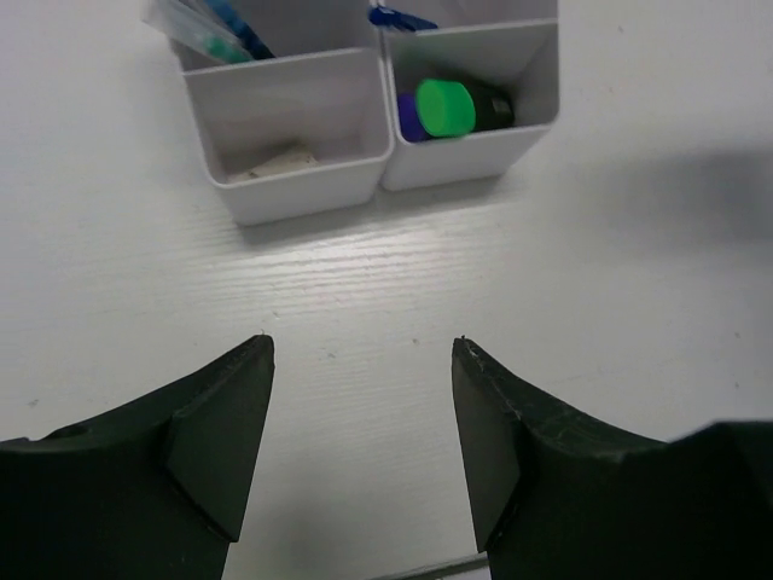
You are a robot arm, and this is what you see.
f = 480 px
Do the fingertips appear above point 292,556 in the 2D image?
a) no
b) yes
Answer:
b
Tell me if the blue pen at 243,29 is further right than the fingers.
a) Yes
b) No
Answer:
b
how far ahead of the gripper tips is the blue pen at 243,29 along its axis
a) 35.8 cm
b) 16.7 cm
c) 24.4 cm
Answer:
b
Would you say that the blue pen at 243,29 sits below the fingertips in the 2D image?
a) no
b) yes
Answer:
a
